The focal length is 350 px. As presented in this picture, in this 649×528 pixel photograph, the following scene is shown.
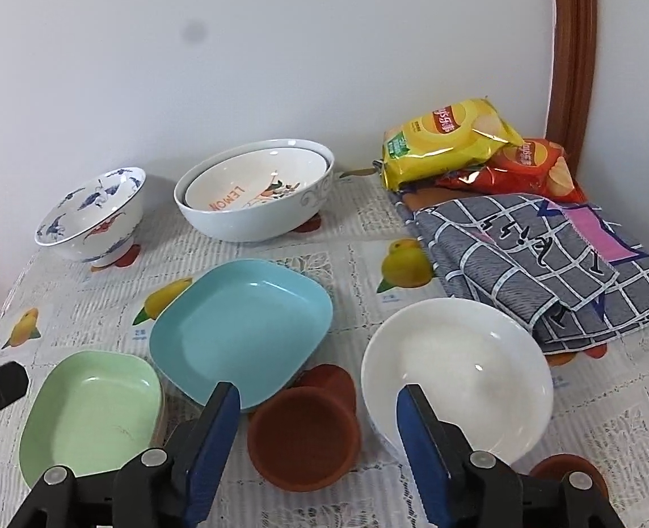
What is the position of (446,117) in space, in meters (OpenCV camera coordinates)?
(0.155, -0.192, 0.404)

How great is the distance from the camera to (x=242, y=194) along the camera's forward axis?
0.468m

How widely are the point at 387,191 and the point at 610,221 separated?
30.0cm

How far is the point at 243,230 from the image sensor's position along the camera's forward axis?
35.6 centimetres

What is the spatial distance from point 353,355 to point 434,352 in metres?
0.069

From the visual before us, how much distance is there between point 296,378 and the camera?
0.236m

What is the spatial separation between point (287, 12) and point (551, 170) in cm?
39.6

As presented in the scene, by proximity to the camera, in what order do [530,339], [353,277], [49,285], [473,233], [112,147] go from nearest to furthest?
1. [530,339]
2. [473,233]
3. [353,277]
4. [49,285]
5. [112,147]

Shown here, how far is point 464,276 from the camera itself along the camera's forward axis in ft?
0.954

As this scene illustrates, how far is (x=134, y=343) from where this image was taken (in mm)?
301

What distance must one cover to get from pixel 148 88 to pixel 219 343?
38.1 centimetres

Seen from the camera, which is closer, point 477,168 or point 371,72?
point 477,168

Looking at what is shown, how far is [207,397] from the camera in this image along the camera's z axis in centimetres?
24.5

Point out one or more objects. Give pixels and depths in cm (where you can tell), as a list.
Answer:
- green square plate (96, 415): 23.2 cm
- white bowl (459, 370): 22.6 cm
- checked cloth (539, 268): 28.5 cm
- blue-patterned bowl (96, 222)
- blue square plate (244, 330): 29.7 cm

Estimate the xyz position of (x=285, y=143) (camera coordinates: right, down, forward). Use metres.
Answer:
(-0.053, -0.168, 0.468)

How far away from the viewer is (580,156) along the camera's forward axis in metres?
0.492

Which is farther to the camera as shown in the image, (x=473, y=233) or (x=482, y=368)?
(x=473, y=233)

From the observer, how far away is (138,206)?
1.305ft
